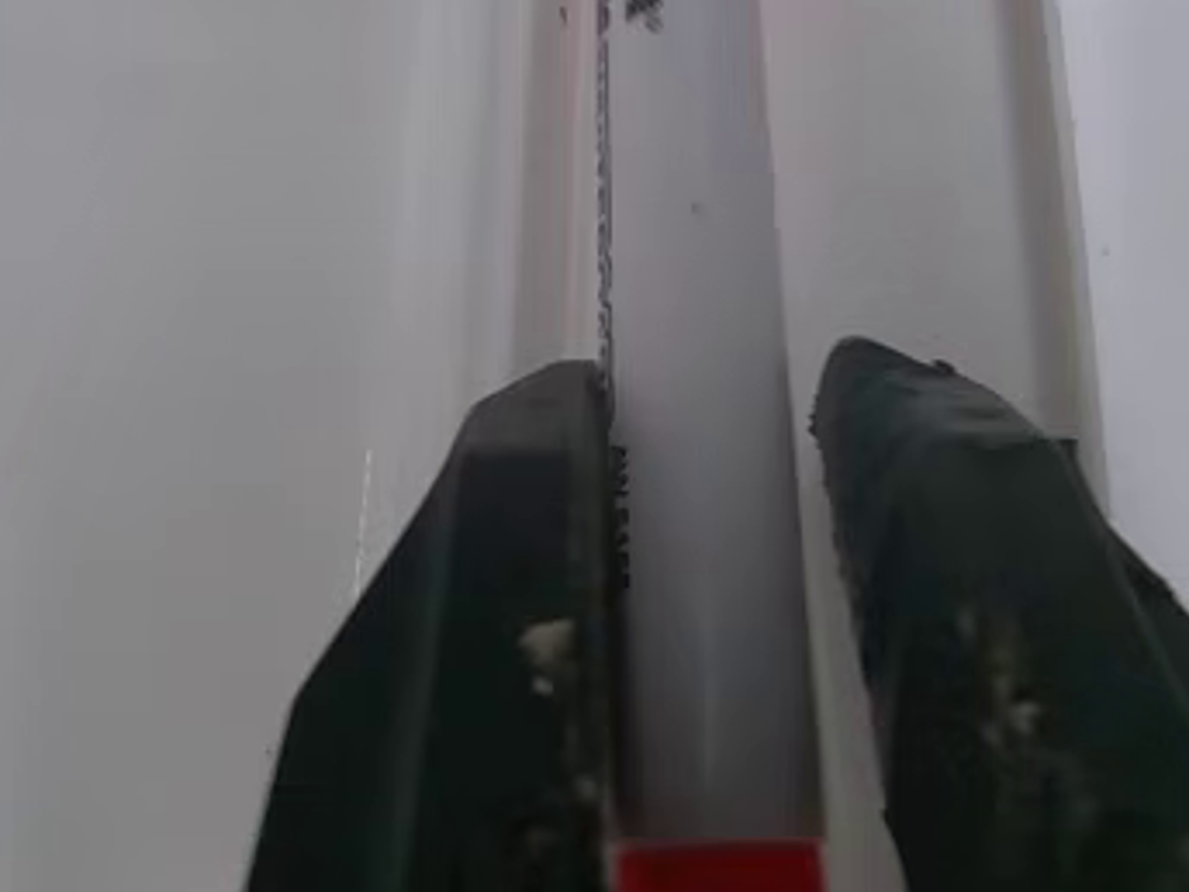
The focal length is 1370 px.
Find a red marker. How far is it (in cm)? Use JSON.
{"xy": [720, 869], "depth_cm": 8.6}
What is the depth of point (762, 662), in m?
0.090
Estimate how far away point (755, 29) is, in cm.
11.4
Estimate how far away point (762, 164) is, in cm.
10.9
